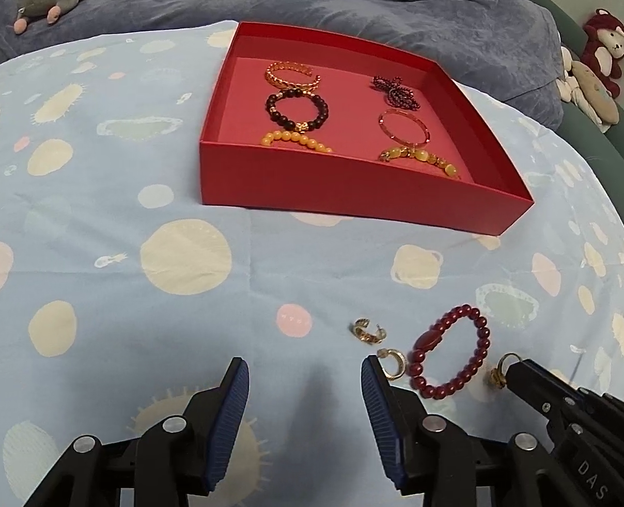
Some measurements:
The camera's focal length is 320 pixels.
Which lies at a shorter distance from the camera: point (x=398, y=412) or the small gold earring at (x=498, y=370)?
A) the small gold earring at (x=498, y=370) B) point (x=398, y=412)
B
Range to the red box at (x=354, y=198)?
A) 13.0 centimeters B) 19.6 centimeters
B
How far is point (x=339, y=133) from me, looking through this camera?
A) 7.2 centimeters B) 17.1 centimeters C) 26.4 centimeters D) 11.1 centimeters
C
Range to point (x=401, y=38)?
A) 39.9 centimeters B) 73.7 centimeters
B
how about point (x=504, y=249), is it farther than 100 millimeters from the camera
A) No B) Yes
B
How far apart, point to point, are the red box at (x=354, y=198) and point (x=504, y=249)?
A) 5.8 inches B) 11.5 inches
A
